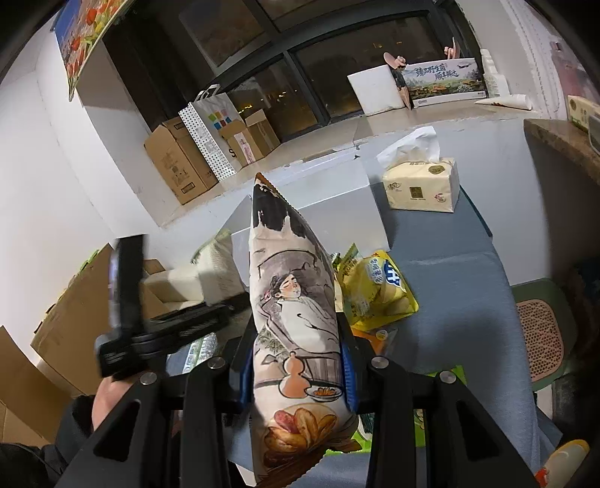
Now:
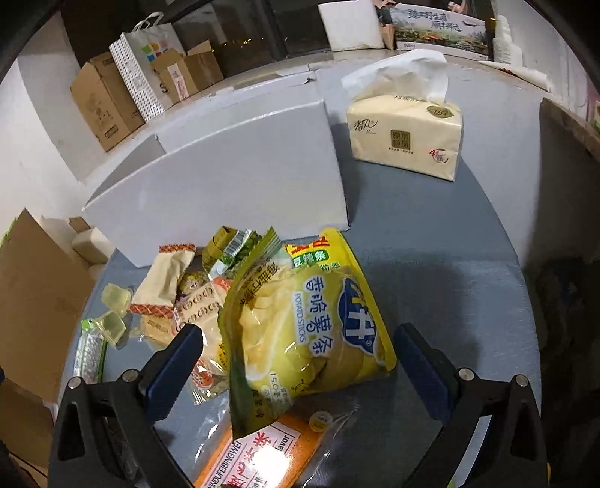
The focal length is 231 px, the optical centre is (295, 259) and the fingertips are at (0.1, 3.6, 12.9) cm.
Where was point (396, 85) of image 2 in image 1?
[409, 155]
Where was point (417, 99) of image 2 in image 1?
[423, 162]
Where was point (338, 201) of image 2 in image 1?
[383, 236]
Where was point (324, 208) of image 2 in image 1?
[375, 239]
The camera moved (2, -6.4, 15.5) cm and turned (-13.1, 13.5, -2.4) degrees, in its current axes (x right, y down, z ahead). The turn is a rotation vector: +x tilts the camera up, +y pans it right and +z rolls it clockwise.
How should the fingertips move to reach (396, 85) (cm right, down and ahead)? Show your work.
Match in image 1: (409, 155)
Lens distortion: noticeable, but triangulation still works here
With the camera's turn undone = (409, 155) rotated by (13.1, -13.5, 2.4) degrees = (363, 101)
Disparity in x = 363 − 396 = -33 px
Pixels from centre = 363 − 295 = 68 px
Depth = (focal length × move right − pixels from centre × move ahead) / disparity = (231 × 2 − 68 × 15.5) / (-33) = (462 − 1054) / (-33) = -592 / (-33) = 17.9 cm
Right of the camera ≈ 11.0 cm
Down from the camera ≈ -19.0 cm
Offset = (right, down, depth) − fingertips = (11.0, -19.0, 17.9) − (0.1, 3.6, 12.9) = (10.9, -22.6, 5.0) cm
Is that point where the fingertips would close? no
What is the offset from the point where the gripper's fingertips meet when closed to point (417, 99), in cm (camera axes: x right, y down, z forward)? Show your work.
Match in image 1: (423, 162)
Lens distortion: noticeable, but triangulation still works here
With the camera's turn undone = (423, 162) rotated by (13.1, -13.5, 2.4) degrees = (375, 111)
Disparity in x = 375 − 417 = -42 px
Pixels from centre = 375 − 295 = 80 px
Depth = (focal length × move right − pixels from centre × move ahead) / disparity = (231 × 2 − 80 × 15.5) / (-42) = (462 − 1240) / (-42) = -778 / (-42) = 18.5 cm
Right of the camera ≈ 13.7 cm
Down from the camera ≈ -18.0 cm
Offset = (right, down, depth) − fingertips = (13.7, -18.0, 18.5) − (0.1, 3.6, 12.9) = (13.6, -21.6, 5.6) cm
Is that point where the fingertips would close? no
